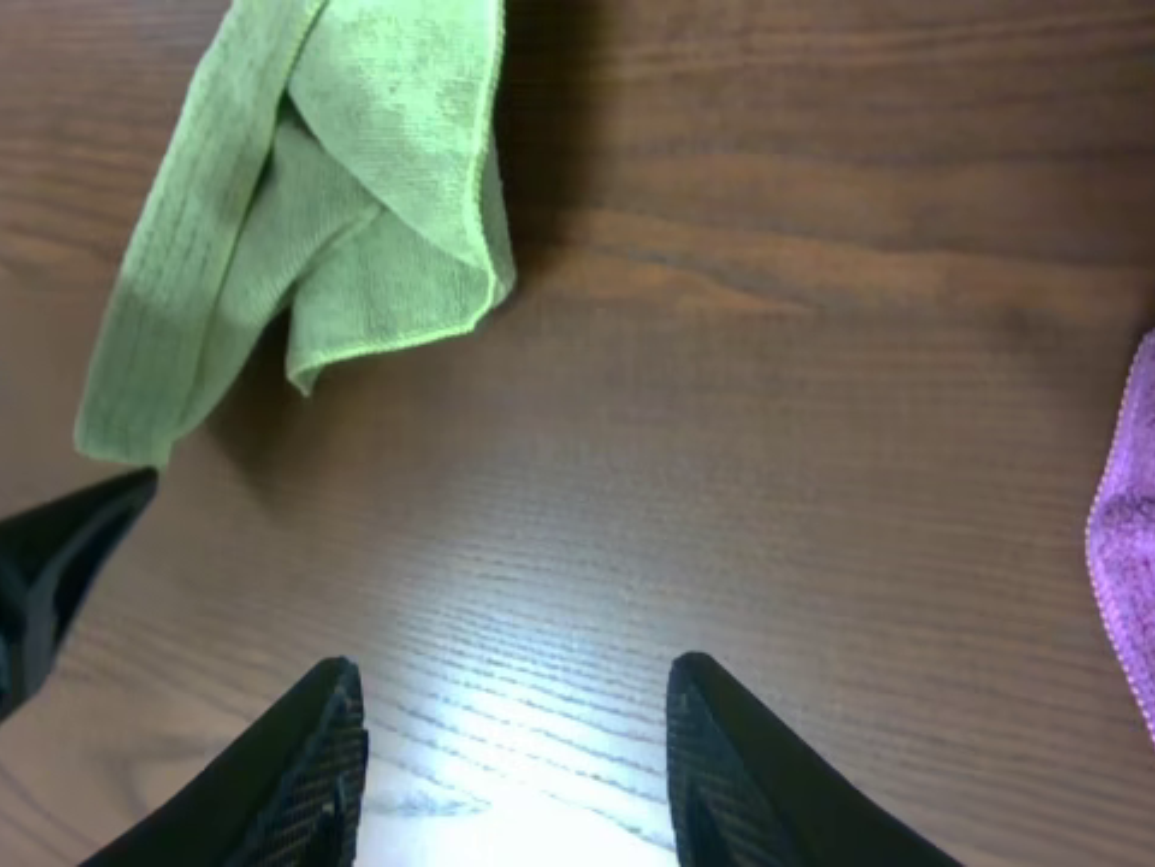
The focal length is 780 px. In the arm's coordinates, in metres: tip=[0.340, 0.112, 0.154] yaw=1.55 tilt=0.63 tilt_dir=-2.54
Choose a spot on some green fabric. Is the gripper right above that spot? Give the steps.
Green fabric: pixel (323, 213)
Going straight down, the gripper lands at: (714, 578)
Offset right in the image ≈ -0.135 m
Offset up in the image ≈ 0.127 m
Image right, in the arm's axes = (cos(yaw), sin(yaw)) = (cos(1.55), sin(1.55)) = (0.021, 1.000)
Image up, in the arm's axes = (-sin(yaw), cos(yaw)) = (-1.000, 0.021)
Move = offset right * image right + offset up * image up = -0.135 * (0.021, 1.000) + 0.127 * (-1.000, 0.021) = (-0.130, -0.132) m
Goal = tip + move = (0.340, 0.112) + (-0.130, -0.132) = (0.210, -0.020) m
Distance to move = sqrt((-0.130)^2 + (-0.132)^2) = 0.185 m
Lined up (within 0.02 m)? 0.185 >= 0.02, so no
